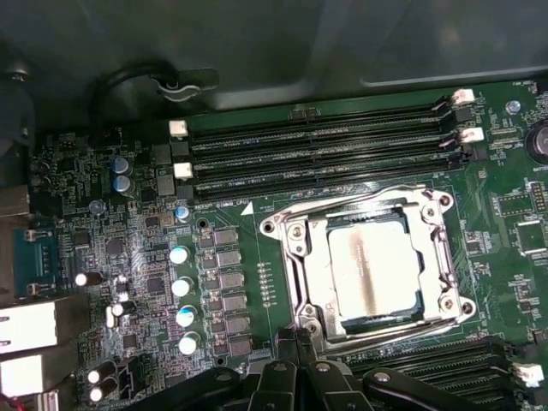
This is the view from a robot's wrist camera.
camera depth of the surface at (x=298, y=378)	4.3 inches
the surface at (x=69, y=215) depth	6.5 inches
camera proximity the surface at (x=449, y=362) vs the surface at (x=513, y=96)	the surface at (x=449, y=362)
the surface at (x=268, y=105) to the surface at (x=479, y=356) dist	6.5 inches
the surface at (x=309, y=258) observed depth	6.4 inches
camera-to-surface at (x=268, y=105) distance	7.1 inches
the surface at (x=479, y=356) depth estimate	6.5 inches
